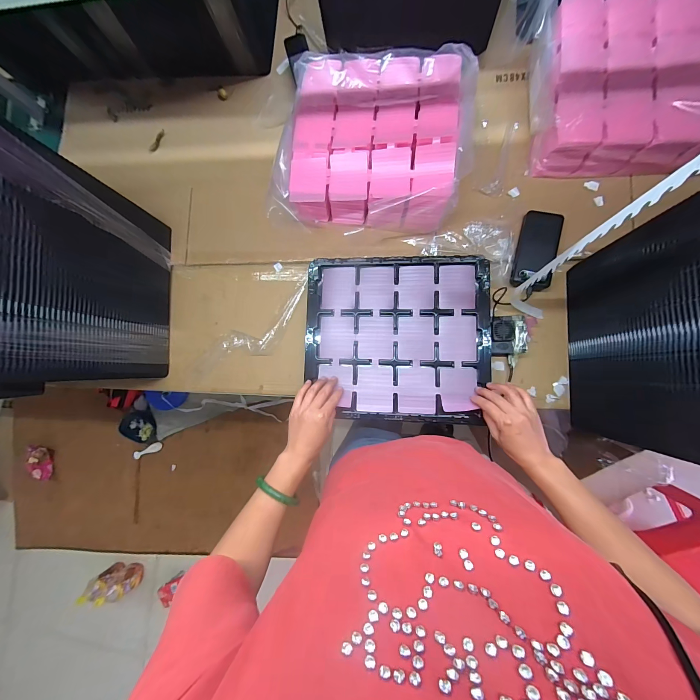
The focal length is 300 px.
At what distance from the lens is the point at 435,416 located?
0.574 m

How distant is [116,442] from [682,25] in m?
2.191

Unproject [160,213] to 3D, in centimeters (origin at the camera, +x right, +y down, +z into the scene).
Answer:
(-46.1, -33.2, 71.6)

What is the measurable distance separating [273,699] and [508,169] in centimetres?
86.2

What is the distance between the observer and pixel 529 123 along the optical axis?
632 millimetres

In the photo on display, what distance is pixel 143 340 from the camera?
2.116 feet

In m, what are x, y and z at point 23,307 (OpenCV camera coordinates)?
(-0.483, -0.062, 0.436)

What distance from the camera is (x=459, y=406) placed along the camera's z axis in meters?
0.555

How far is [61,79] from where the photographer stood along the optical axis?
793 mm

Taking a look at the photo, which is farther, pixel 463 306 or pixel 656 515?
pixel 656 515

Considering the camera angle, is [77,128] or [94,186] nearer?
[94,186]

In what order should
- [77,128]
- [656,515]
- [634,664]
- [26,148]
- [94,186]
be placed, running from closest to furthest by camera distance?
[634,664], [26,148], [94,186], [77,128], [656,515]

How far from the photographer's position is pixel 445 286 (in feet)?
1.973

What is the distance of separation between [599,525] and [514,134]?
745mm

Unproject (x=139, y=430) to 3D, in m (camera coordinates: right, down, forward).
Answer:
(-1.009, 0.385, 1.418)

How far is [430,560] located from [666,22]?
967 millimetres

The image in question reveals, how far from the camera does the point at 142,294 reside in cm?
63.1

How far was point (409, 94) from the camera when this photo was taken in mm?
578

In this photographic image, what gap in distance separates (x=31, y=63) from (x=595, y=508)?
4.913 feet

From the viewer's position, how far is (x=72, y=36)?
25.58 inches

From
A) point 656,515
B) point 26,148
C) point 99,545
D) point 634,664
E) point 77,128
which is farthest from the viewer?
point 99,545

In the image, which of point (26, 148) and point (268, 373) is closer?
point (26, 148)

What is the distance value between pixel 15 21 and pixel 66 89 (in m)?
0.146
